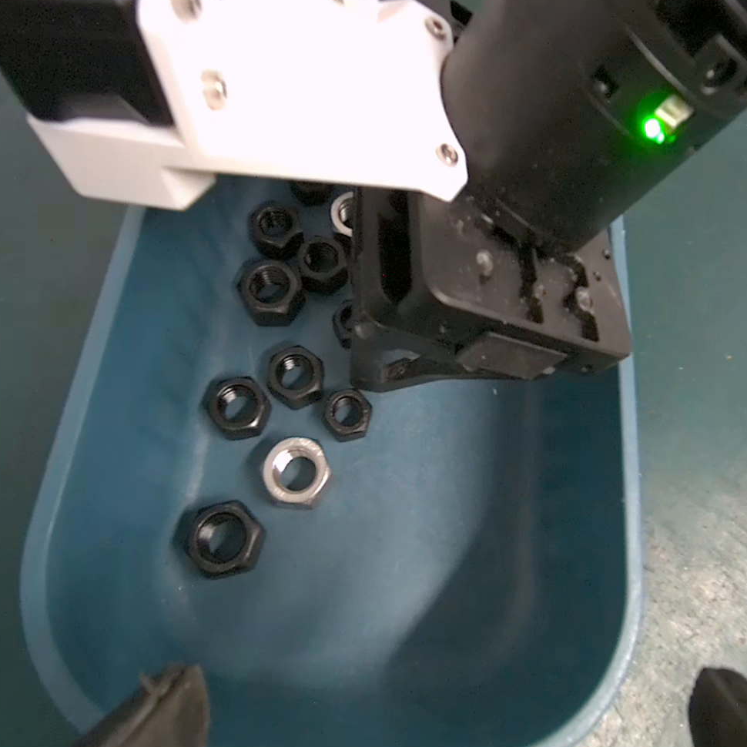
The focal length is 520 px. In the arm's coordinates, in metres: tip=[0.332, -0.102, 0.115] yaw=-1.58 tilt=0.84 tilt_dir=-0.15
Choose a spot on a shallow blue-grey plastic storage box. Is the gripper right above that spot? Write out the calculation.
Shallow blue-grey plastic storage box: pixel (418, 645)
Spot straight below the gripper: (408, 656)
Error right in the picture ≈ 0.004 m
Error up in the picture ≈ 0.004 m
Picture right, in the arm's axes = (cos(yaw), sin(yaw)) = (cos(-1.58), sin(-1.58)) = (-0.009, -1.000)
Picture up, in the arm's axes = (-sin(yaw), cos(yaw)) = (1.000, -0.009)
Move = error right · picture right + error up · picture up = 0.004 · (-0.009, -1.000) + 0.004 · (1.000, -0.009) = (0.004, -0.004) m
New position = tip + move = (0.332, -0.102) + (0.004, -0.004) = (0.336, -0.106) m
Length of the move = √(0.004² + (-0.004)²) = 0.006 m
Lined up (within 0.02 m)? 0.006 < 0.02, so yes
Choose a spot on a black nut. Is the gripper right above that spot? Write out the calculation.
Black nut: pixel (295, 370)
Spot straight below the gripper: (408, 656)
Error right in the picture ≈ -0.049 m
Error up in the picture ≈ 0.103 m
Picture right, in the arm's axes = (cos(yaw), sin(yaw)) = (cos(-1.58), sin(-1.58)) = (-0.009, -1.000)
Picture up, in the arm's axes = (-sin(yaw), cos(yaw)) = (1.000, -0.009)
Move = error right · picture right + error up · picture up = -0.049 · (-0.009, -1.000) + 0.103 · (1.000, -0.009) = (0.103, 0.048) m
New position = tip + move = (0.332, -0.102) + (0.103, 0.048) = (0.435, -0.054) m
Length of the move = √(0.103² + 0.048²) = 0.114 m
Lined up (within 0.02 m)? 0.114 ≥ 0.02, so no
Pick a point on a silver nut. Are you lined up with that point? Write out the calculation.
Silver nut: pixel (289, 450)
Spot straight below the gripper: (408, 656)
Error right in the picture ≈ -0.047 m
Error up in the picture ≈ 0.069 m
Picture right, in the arm's axes = (cos(yaw), sin(yaw)) = (cos(-1.58), sin(-1.58)) = (-0.009, -1.000)
Picture up, in the arm's axes = (-sin(yaw), cos(yaw)) = (1.000, -0.009)
Move = error right · picture right + error up · picture up = -0.047 · (-0.009, -1.000) + 0.069 · (1.000, -0.009) = (0.069, 0.046) m
New position = tip + move = (0.332, -0.102) + (0.069, 0.046) = (0.401, -0.056) m
Length of the move = √(0.069² + 0.046²) = 0.083 m
Lined up (within 0.02 m)? 0.083 ≥ 0.02, so no
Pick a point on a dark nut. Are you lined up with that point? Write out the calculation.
Dark nut: pixel (238, 405)
Spot straight below the gripper: (408, 656)
Error right in the picture ≈ -0.070 m
Error up in the picture ≈ 0.087 m
Picture right, in the arm's axes = (cos(yaw), sin(yaw)) = (cos(-1.58), sin(-1.58)) = (-0.009, -1.000)
Picture up, in the arm's axes = (-sin(yaw), cos(yaw)) = (1.000, -0.009)
Move = error right · picture right + error up · picture up = -0.070 · (-0.009, -1.000) + 0.087 · (1.000, -0.009) = (0.088, 0.069) m
New position = tip + move = (0.332, -0.102) + (0.088, 0.069) = (0.420, -0.033) m
Length of the move = √(0.088² + 0.069²) = 0.112 m
Lined up (within 0.02 m)? 0.112 ≥ 0.02, so no
